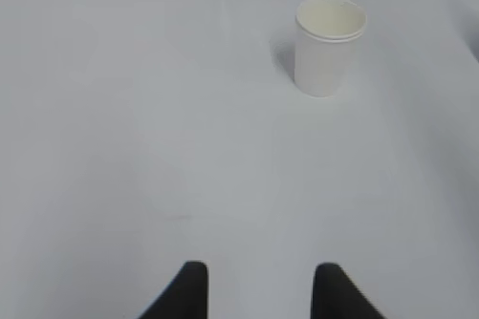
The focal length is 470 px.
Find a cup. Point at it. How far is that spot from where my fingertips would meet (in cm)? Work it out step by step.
Where the fingertips would meet: pixel (264, 283), depth ≈ 12.0 cm
Cup: pixel (331, 22), depth ≈ 50.5 cm
Forward = object depth - fingertip depth = 50.5 - 12.0 = 38.5 cm
Right of the fingertips ≈ 7.8 cm
Down from the fingertips ≈ -18.0 cm
Straight-line distance = √(forward² + right² + down²) = √(38.5² + 7.8² + (-18.0)²) = 43.2 cm
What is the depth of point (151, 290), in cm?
36.2
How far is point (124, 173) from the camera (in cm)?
43.4
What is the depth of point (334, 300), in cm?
9.7
